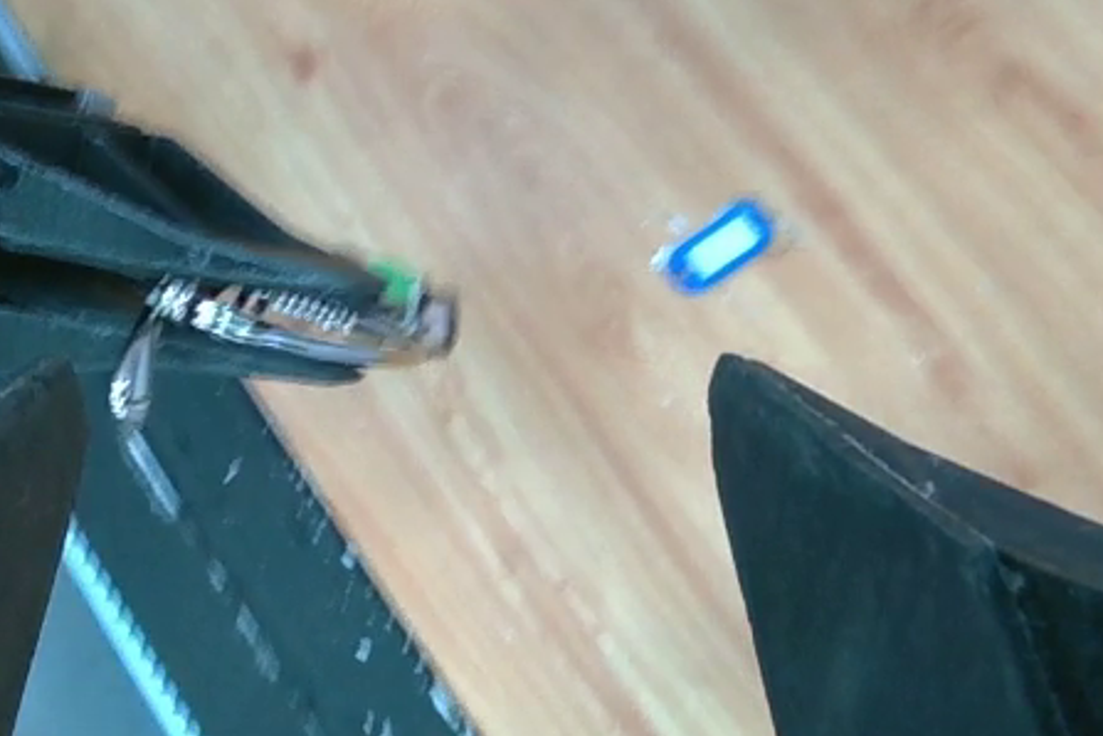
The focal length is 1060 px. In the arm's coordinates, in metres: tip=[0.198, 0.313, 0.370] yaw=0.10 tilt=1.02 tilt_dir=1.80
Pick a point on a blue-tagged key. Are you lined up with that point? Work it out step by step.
Blue-tagged key: at (731, 240)
Spot straight below the gripper: (558, 380)
Offset right in the picture ≈ 0.078 m
Offset up in the picture ≈ 0.060 m
Picture right, in the arm's axes = (cos(yaw), sin(yaw)) = (cos(0.10), sin(0.10)) = (0.995, 0.100)
Picture up, in the arm's axes = (-sin(yaw), cos(yaw)) = (-0.100, 0.995)
Move = offset right × picture right + offset up × picture up = 0.078 × (0.995, 0.100) + 0.060 × (-0.100, 0.995) = (0.072, 0.067) m
Goal = tip + move = (0.198, 0.313) + (0.072, 0.067) = (0.270, 0.380) m
Length of the move = √(0.072² + 0.067²) = 0.098 m
Lined up (within 0.02 m)? 0.098 ≥ 0.02, so no
